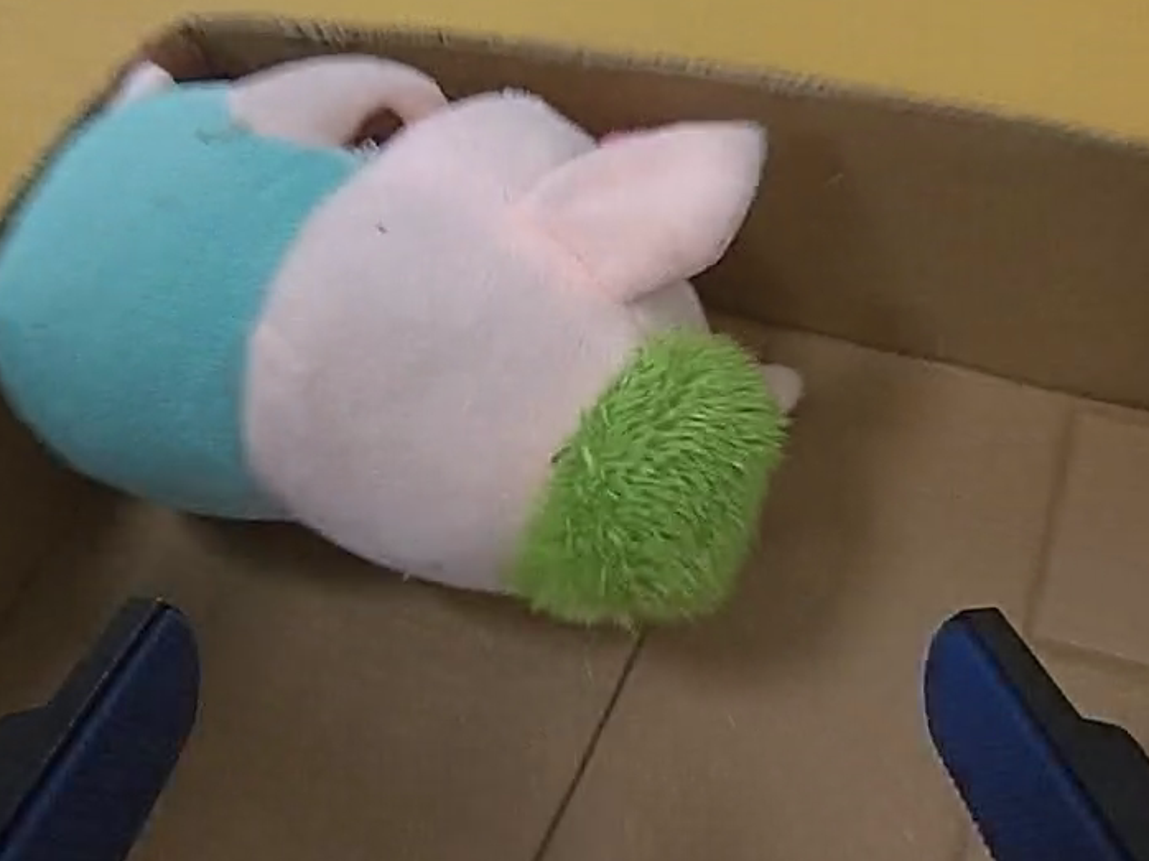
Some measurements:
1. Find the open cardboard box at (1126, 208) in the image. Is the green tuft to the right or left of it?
left
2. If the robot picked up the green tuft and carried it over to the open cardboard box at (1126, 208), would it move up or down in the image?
up
